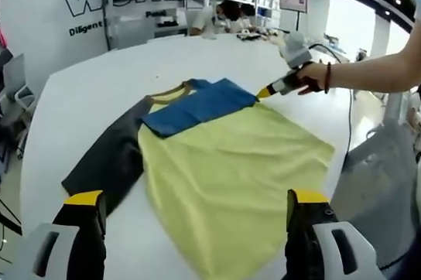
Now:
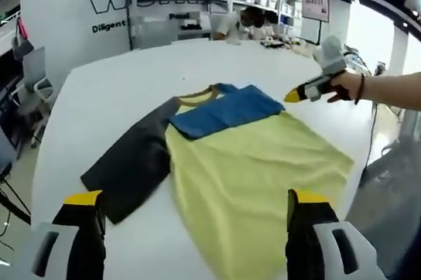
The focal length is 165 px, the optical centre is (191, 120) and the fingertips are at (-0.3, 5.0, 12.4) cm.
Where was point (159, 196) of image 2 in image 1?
[134, 196]
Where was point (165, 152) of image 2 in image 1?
[137, 152]
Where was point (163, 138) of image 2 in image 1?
[136, 138]
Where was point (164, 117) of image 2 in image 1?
[137, 117]
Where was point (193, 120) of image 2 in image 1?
[165, 118]
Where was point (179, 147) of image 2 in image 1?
[152, 146]
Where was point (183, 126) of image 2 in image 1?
[155, 124]
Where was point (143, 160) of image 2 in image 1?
[117, 163]
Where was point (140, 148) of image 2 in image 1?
[114, 151]
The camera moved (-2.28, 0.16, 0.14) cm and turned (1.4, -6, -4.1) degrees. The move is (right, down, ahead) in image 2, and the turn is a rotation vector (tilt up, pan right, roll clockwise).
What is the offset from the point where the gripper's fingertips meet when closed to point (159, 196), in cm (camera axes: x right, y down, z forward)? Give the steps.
In image 1: (134, 196)
Lens distortion: too large to triangulate
Depth ≈ 22.3 cm
Right of the camera ≈ -4.7 cm
Down from the camera ≈ 11.3 cm
From the fingertips = (right, down, depth) - fingertips = (-4.7, 11.3, 22.3) - (-0.3, 5.0, 12.4) = (-4.4, 6.3, 9.9) cm
Would closing now pinch that exact spot? no
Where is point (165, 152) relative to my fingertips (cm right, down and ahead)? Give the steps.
In image 1: (137, 152)
Lens distortion: too large to triangulate
Depth ≈ 25.0 cm
Right of the camera ≈ -4.0 cm
Down from the camera ≈ 5.1 cm
From the fingertips = (right, down, depth) - fingertips = (-4.0, 5.1, 25.0) - (-0.3, 5.0, 12.4) = (-3.7, 0.1, 12.6) cm
Would closing now pinch that exact spot? no
